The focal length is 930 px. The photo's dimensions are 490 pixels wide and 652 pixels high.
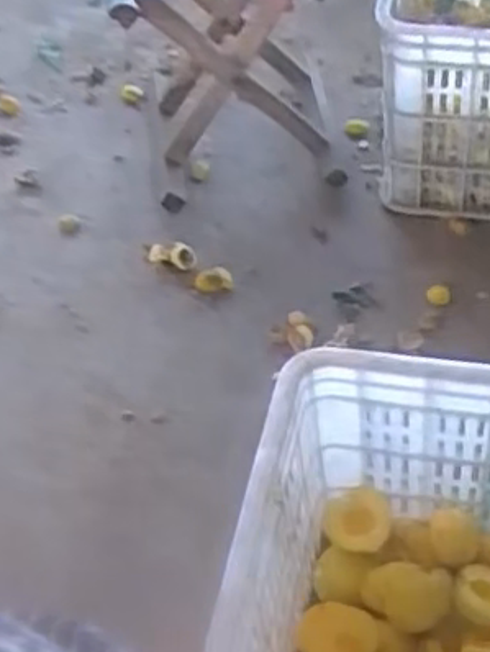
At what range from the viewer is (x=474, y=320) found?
1240 mm

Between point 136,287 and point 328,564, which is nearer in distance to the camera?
point 328,564

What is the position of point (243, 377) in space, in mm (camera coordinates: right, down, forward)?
(-1, 67, 1204)

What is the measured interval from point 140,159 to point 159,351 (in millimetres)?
420

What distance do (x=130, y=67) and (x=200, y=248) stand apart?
0.515 meters

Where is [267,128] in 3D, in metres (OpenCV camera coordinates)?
(0.041, -0.286, 1.470)

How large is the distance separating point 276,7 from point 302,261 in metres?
0.338

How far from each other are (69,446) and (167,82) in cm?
70.8

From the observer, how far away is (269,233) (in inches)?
54.54

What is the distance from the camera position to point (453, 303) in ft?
4.150

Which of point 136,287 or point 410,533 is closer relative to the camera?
point 410,533

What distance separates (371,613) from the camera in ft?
2.925

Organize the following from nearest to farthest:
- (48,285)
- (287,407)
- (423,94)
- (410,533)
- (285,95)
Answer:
(287,407), (410,533), (423,94), (48,285), (285,95)

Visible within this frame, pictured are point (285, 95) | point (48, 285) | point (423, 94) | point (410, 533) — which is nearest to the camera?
point (410, 533)

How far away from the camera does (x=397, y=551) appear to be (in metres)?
0.929

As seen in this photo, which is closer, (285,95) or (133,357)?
(133,357)

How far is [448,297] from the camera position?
1.268 meters

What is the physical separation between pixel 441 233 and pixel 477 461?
57.5 cm

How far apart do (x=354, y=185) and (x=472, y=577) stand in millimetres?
756

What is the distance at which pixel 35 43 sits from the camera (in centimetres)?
180.7

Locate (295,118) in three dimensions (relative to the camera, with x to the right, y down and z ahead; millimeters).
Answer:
(83, -304, 1482)

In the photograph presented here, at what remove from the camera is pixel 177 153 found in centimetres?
150.8

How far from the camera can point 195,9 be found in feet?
4.890
